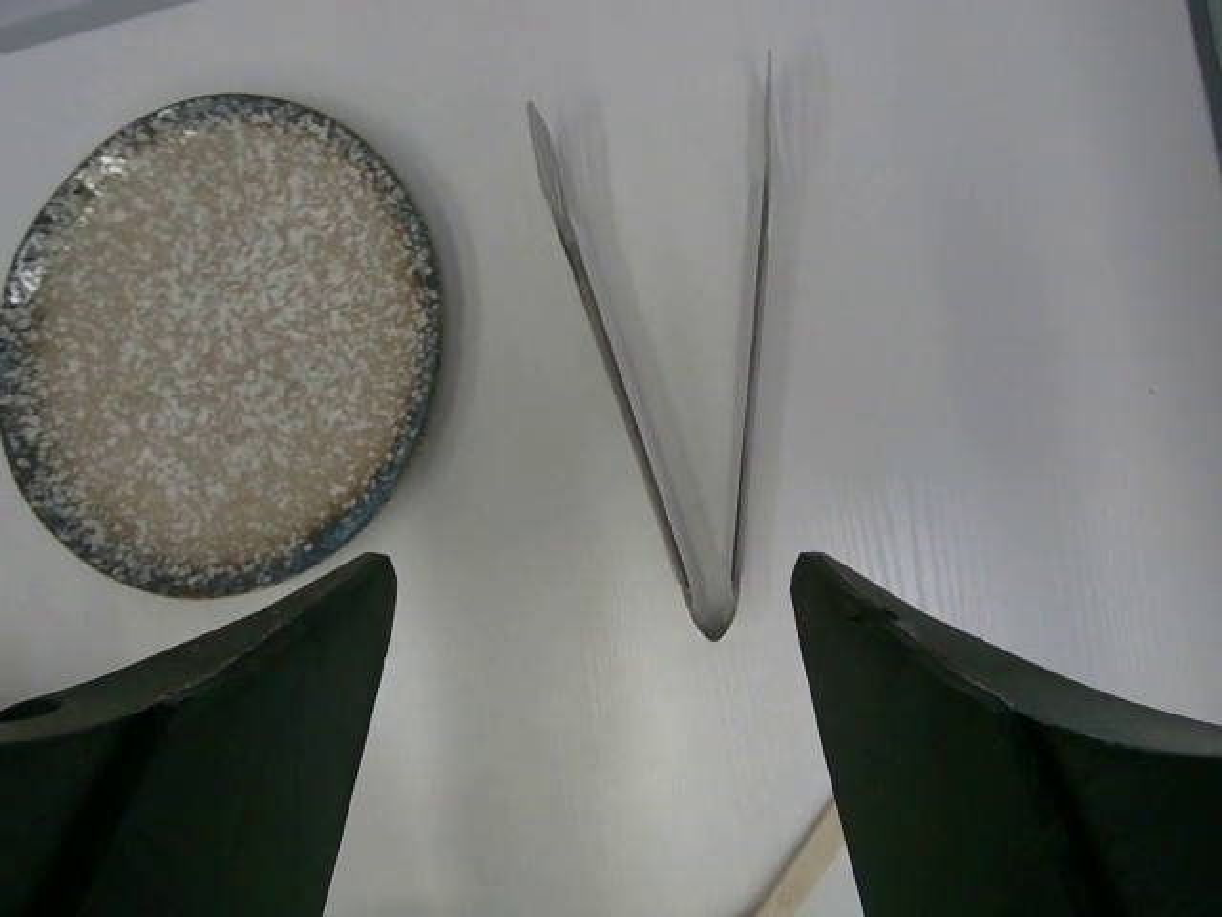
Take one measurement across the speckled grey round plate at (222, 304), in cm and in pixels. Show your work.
Physical size: about 27.2 cm
Edges: (220, 96), (220, 595)
Apparent size = 595 - 96 = 499 px
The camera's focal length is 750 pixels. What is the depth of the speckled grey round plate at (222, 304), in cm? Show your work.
Depth = focal length * physical size / apparent size = 750 * 27.2 / 499 = 40.9 cm
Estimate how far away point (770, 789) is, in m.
0.352
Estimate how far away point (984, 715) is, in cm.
7.6
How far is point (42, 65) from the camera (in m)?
0.456
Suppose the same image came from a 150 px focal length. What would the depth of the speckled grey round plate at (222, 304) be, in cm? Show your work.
Depth = focal length * physical size / apparent size = 150 * 27.2 / 499 = 8.2 cm
